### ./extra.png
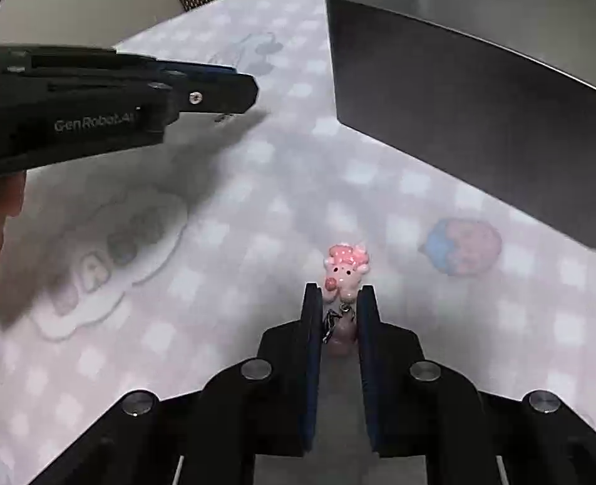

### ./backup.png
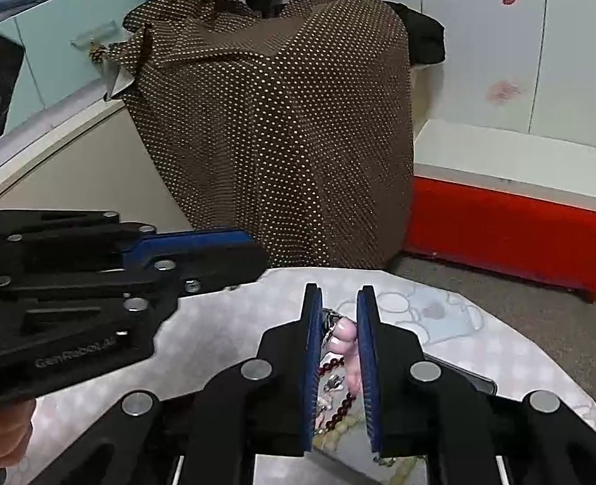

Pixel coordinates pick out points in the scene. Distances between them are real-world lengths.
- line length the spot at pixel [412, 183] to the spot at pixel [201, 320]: 32.6 inches
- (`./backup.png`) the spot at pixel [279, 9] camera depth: 41.8 inches
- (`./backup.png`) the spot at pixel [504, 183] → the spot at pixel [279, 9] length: 34.2 inches
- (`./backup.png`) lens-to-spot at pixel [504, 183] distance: 37.1 inches
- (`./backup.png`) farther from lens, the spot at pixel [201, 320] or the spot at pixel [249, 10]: The spot at pixel [249, 10]
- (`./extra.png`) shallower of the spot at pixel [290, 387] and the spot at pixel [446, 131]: The spot at pixel [290, 387]
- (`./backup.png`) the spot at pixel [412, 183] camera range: 41.4 inches
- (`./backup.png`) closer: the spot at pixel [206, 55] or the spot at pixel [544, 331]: The spot at pixel [206, 55]
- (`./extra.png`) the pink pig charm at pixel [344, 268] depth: 5.4 inches
